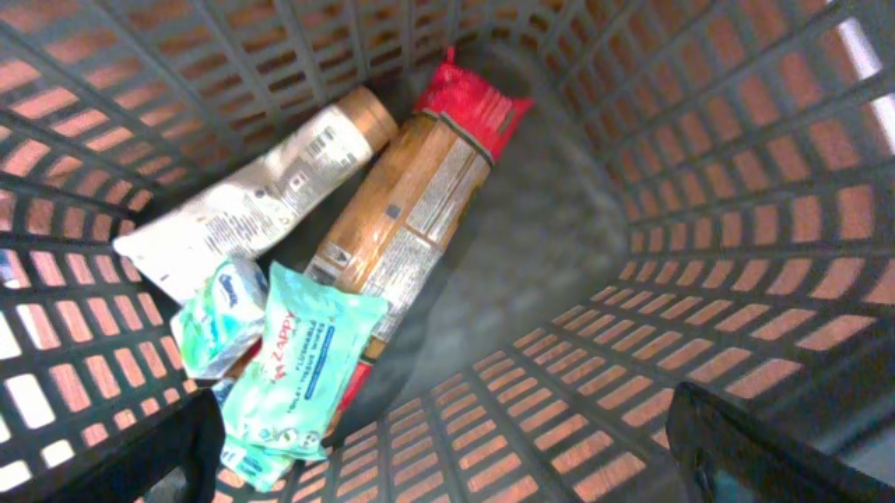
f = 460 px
Q: How far do the arm's fingertips sit from the teal packet seen at (290, 386)?
A: 22.2 centimetres
